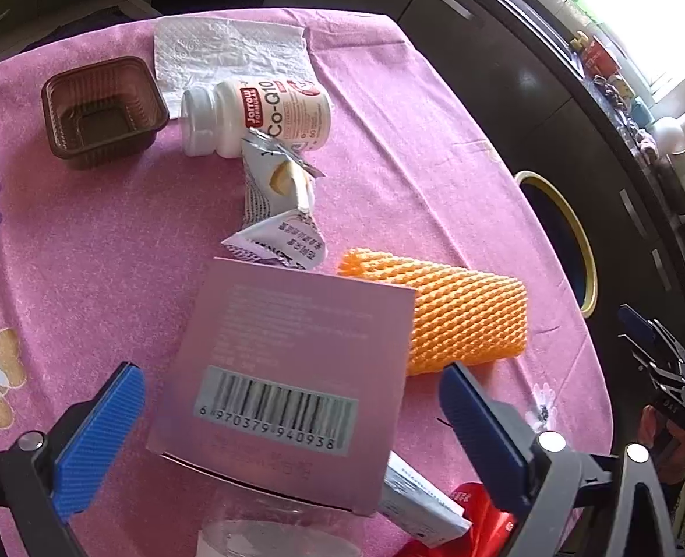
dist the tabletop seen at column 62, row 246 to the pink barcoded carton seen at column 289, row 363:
13.3 centimetres.
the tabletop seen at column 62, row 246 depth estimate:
13.8 centimetres.
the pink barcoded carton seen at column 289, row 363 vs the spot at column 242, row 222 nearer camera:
The pink barcoded carton seen at column 289, row 363.
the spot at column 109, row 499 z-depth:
11.2 centimetres.
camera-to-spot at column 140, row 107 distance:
17.1 centimetres.
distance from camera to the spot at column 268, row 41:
23.6 centimetres.
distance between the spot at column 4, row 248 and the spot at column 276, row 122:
16.3 centimetres.
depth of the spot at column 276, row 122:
17.7 centimetres.
